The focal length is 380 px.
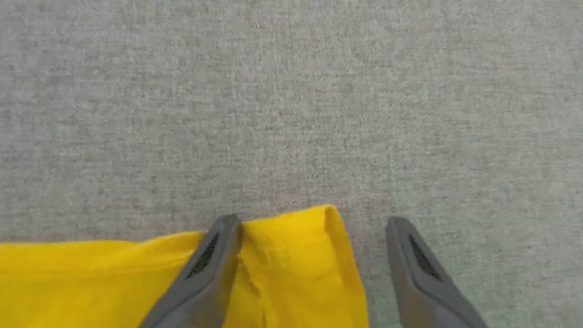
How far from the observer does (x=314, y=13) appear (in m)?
0.121

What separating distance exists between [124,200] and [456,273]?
0.091 m

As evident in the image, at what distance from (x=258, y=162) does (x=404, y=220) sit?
4.2 cm

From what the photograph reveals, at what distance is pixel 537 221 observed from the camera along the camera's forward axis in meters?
0.112

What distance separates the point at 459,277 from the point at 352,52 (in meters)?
0.074

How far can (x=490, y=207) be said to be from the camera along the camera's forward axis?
0.362 ft

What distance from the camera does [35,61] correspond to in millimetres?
106

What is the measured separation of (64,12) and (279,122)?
68 mm

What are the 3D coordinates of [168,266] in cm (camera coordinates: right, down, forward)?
(-3.0, 2.5, 9.3)

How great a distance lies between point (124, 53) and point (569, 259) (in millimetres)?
145

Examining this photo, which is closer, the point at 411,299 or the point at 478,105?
the point at 411,299

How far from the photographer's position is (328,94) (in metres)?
0.113

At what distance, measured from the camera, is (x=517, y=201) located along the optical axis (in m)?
0.112

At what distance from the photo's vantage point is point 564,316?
10.5 cm

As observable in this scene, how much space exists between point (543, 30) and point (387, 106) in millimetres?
73

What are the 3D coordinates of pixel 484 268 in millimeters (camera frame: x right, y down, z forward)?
(56, 30, 105)

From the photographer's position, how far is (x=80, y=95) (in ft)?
0.342

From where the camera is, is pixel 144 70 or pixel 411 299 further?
pixel 144 70

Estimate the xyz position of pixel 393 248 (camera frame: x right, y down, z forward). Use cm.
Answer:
(2.6, 2.1, 9.5)

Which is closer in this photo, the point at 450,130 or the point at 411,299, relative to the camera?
the point at 411,299

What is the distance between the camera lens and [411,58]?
0.121 meters
